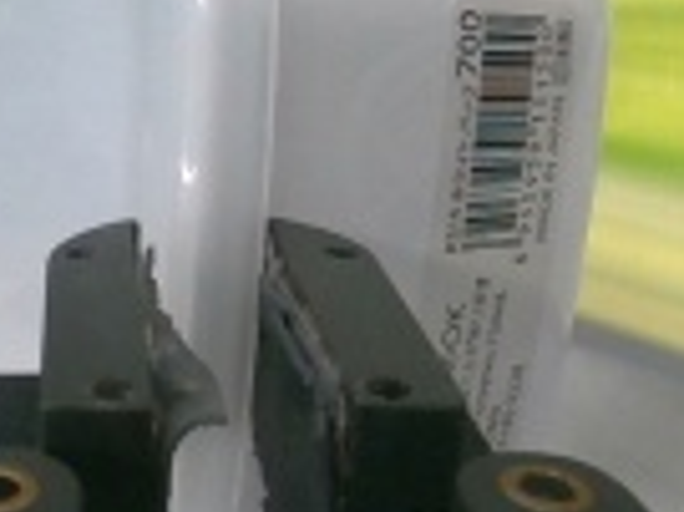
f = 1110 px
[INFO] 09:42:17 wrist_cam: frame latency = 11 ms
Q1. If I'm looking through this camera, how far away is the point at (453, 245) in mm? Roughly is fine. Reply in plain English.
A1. Somewhere near 158 mm.

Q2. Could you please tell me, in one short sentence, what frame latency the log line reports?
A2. The log line reports a frame latency of 11 ms.

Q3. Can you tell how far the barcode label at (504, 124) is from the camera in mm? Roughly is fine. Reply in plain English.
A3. 158 mm, roughly.

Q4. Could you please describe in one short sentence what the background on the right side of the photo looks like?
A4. The right side shows a blurry patch of bright green and yellow above a pale grey area.

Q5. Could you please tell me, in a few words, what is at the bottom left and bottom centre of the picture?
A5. Dark gripper fingers

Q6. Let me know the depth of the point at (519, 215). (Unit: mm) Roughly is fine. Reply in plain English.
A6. It's about 166 mm away.

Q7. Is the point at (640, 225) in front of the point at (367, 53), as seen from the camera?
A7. No

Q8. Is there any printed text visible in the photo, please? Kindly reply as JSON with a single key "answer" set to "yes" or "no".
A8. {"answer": "yes"}

